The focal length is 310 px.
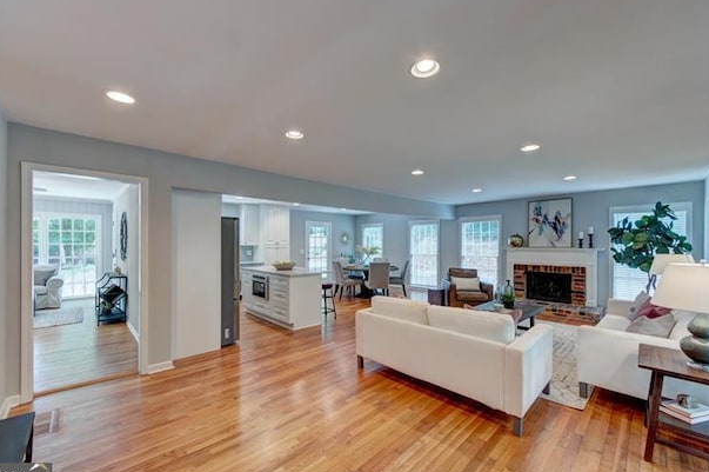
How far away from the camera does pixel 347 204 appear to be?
5.46m

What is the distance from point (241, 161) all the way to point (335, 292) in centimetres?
455

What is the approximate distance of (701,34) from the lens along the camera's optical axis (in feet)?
4.81

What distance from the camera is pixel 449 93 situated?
205cm

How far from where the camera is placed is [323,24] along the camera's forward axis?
1404mm

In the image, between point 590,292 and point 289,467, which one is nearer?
point 289,467

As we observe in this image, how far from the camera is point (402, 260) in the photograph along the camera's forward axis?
9558mm

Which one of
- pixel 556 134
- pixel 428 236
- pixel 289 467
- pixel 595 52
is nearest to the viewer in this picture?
pixel 595 52

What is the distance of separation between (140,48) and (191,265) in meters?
2.75

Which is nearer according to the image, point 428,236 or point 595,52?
point 595,52

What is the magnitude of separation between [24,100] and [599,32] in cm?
361

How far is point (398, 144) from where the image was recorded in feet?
10.3

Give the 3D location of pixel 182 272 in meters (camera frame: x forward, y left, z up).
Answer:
(3.75, 2.09, -0.44)

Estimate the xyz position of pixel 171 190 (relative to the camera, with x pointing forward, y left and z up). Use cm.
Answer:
(348, 207, 52)

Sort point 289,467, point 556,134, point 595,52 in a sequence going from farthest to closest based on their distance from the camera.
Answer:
point 556,134, point 289,467, point 595,52

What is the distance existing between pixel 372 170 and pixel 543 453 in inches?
132

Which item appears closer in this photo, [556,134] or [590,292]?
[556,134]

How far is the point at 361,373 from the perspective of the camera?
335 centimetres

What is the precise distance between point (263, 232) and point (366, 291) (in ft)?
9.82

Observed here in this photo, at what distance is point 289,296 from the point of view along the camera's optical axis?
4.96 m

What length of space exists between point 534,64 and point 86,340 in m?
6.04

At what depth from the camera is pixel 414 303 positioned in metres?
3.15

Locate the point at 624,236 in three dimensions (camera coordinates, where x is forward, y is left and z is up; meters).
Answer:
(4.65, -4.09, 0.00)
